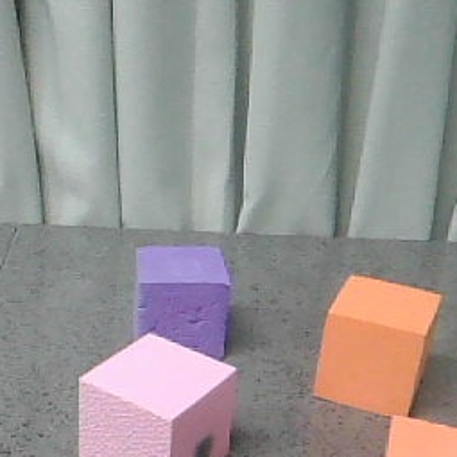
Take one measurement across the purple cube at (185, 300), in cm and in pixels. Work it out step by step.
True span ≈ 6.1 cm
Endpoints: (137, 299), (230, 302)
Span in pixels = √((230 - 137)² + (302 - 299)²) = 93 px
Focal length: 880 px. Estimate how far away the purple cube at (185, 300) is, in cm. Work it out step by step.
Depth = focal length · true span / span in pixels = 880 · 6.1 / 93 = 57.7 cm
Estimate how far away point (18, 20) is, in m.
0.71
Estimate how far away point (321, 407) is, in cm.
55.3
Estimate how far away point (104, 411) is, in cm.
46.0
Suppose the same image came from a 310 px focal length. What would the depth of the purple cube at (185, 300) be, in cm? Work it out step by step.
Depth = focal length · true span / span in pixels = 310 · 6.1 / 93 = 20.3 cm
